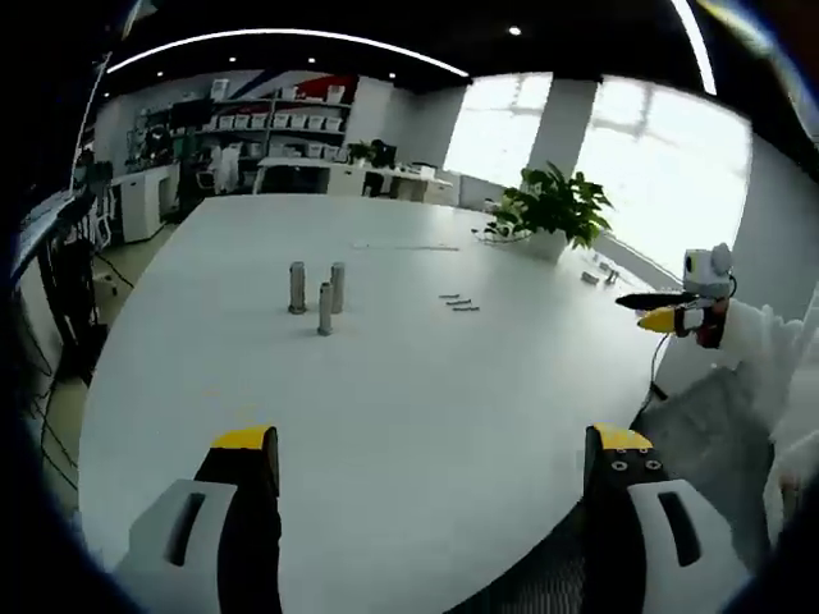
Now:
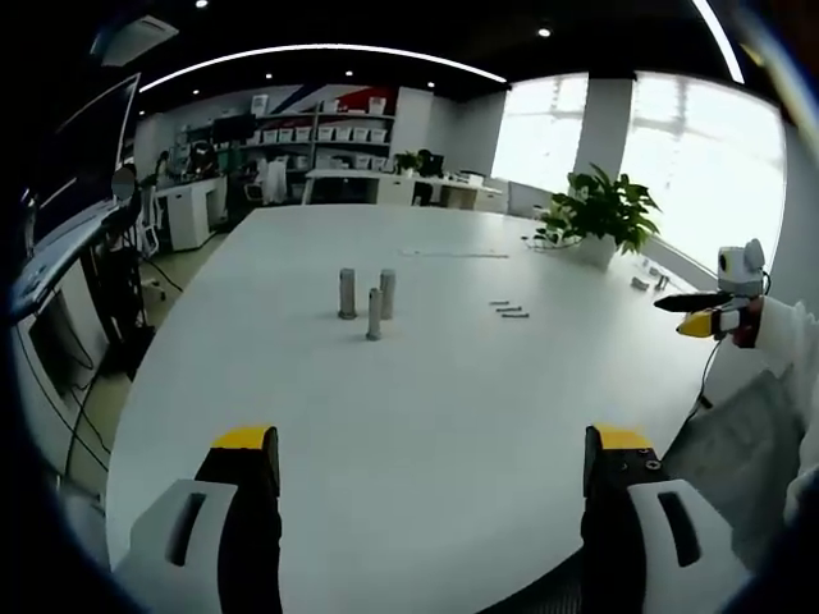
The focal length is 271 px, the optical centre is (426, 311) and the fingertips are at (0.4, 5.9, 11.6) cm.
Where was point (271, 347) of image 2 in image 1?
[226, 344]
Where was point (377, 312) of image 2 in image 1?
[328, 307]
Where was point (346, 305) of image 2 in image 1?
[296, 299]
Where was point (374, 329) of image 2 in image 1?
[325, 324]
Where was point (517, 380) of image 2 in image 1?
[471, 375]
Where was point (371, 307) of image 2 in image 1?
[322, 302]
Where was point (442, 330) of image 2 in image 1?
[393, 325]
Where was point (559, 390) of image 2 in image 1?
[514, 385]
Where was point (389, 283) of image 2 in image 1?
[339, 276]
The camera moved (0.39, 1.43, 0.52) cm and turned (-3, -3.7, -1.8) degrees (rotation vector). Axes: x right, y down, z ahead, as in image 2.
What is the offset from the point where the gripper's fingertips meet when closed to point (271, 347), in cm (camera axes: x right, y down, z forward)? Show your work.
In image 1: (226, 344)
Lens distortion: too large to triangulate
Depth by eye ≈ 27.8 cm
Right of the camera ≈ -18.1 cm
Down from the camera ≈ 4.1 cm
From the fingertips = (right, down, depth) - fingertips = (-18.1, 4.1, 27.8) - (0.4, 5.9, 11.6) = (-18.5, -1.8, 16.2) cm
Is that point where the fingertips would close? no
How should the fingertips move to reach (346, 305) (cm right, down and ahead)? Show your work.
In image 1: (296, 299)
Lens distortion: too large to triangulate
Depth by eye ≈ 34.1 cm
Right of the camera ≈ -10.4 cm
Down from the camera ≈ -0.9 cm
From the fingertips = (right, down, depth) - fingertips = (-10.4, -0.9, 34.1) - (0.4, 5.9, 11.6) = (-10.8, -6.8, 22.5) cm
Is that point where the fingertips would close? no
